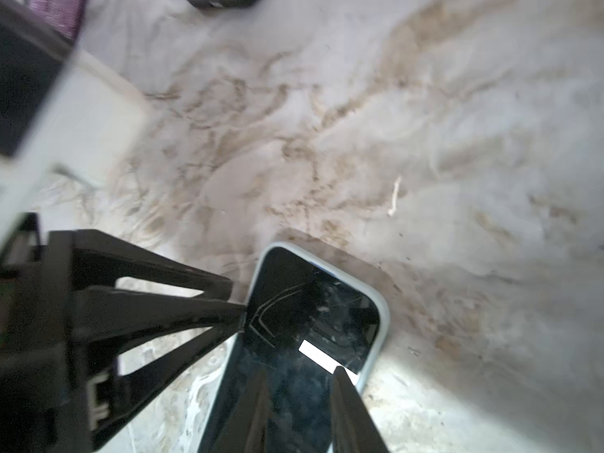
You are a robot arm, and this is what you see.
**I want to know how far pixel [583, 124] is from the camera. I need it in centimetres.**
About 10.0 cm.

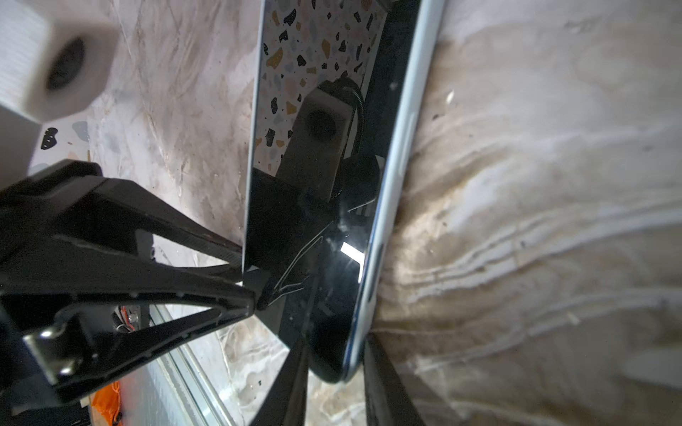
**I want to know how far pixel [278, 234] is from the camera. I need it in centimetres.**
About 11.7 cm.

